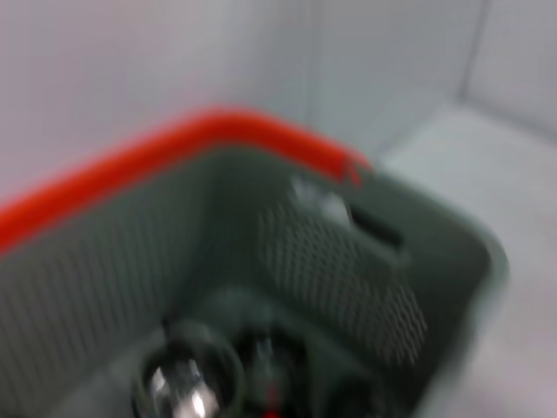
<question>Which lies at the greater depth: the point at [550, 352] or the point at [227, 114]? Answer in a sentence.</question>
<answer>The point at [550, 352] lies farther out.</answer>
<question>Tell me by how much the point at [381, 151] is farther from the camera than the point at [111, 177]. Measure in centimeters. Tell me briefly.</question>
<answer>Approximately 34.6 centimeters.</answer>
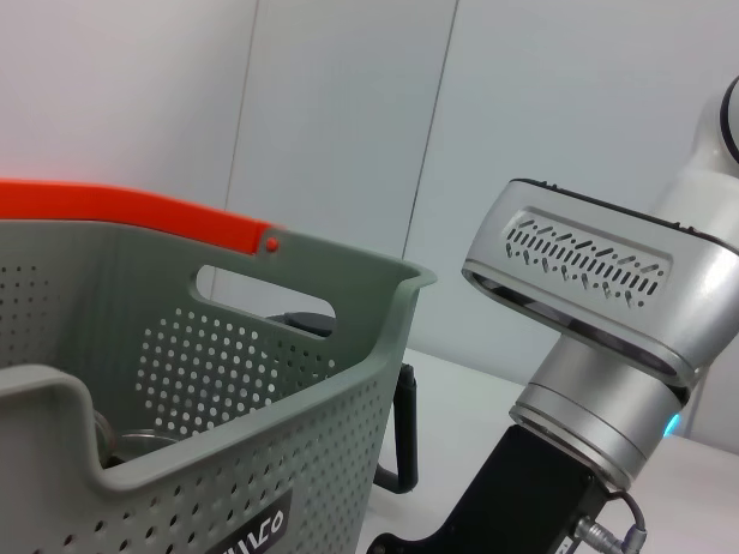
<question>Which lies at the greater depth: the point at [383, 91] or the point at [1, 453]? Answer in a sentence.</question>
<answer>The point at [383, 91] lies farther out.</answer>
<question>Tell me by how much the point at [402, 439] is farther from the camera than the point at [32, 409]. Measure in centimeters. Tell me briefly.</question>
<answer>Approximately 33.8 centimeters.</answer>
